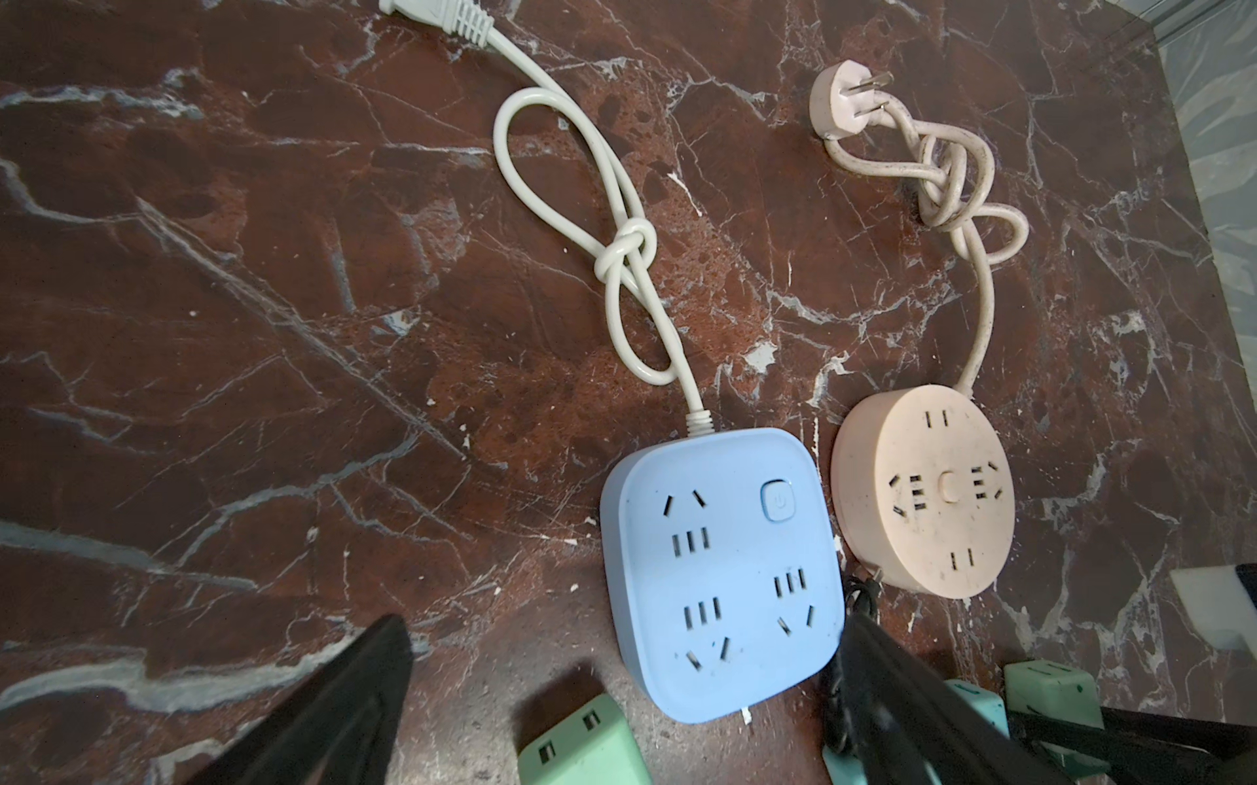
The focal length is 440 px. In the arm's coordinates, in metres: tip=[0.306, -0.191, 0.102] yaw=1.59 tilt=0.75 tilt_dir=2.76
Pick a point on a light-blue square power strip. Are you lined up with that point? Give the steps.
Light-blue square power strip: pixel (717, 532)
Going straight down, the gripper lands at: (542, 574)
Error right in the picture: about 0.064 m
Error up in the picture: about 0.016 m
Picture right, in the arm's axes = (cos(yaw), sin(yaw)) = (cos(1.59), sin(1.59)) = (-0.019, 1.000)
Picture up, in the arm's axes = (-sin(yaw), cos(yaw)) = (-1.000, -0.019)
Move = error right * picture right + error up * picture up = 0.064 * (-0.019, 1.000) + 0.016 * (-1.000, -0.019) = (-0.017, 0.064) m
Goal = tip + move = (0.306, -0.191) + (-0.017, 0.064) = (0.289, -0.127) m
Distance to move = sqrt((-0.017)^2 + 0.064^2) = 0.066 m
Lined up (within 0.02 m)? 0.066 >= 0.02, so no
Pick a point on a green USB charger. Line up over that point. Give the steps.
Green USB charger: pixel (586, 750)
Going straight down, the gripper lands at: (542, 574)
Error right in the picture: about 0.013 m
Error up in the picture: about -0.051 m
Picture right, in the arm's axes = (cos(yaw), sin(yaw)) = (cos(1.59), sin(1.59)) = (-0.019, 1.000)
Picture up, in the arm's axes = (-sin(yaw), cos(yaw)) = (-1.000, -0.019)
Move = error right * picture right + error up * picture up = 0.013 * (-0.019, 1.000) + (-0.051) * (-1.000, -0.019) = (0.051, 0.014) m
Goal = tip + move = (0.306, -0.191) + (0.051, 0.014) = (0.357, -0.177) m
Distance to move = sqrt(0.051^2 + 0.014^2) = 0.053 m
Lined up before the move (within 0.02 m)? 0.053 >= 0.02, so no
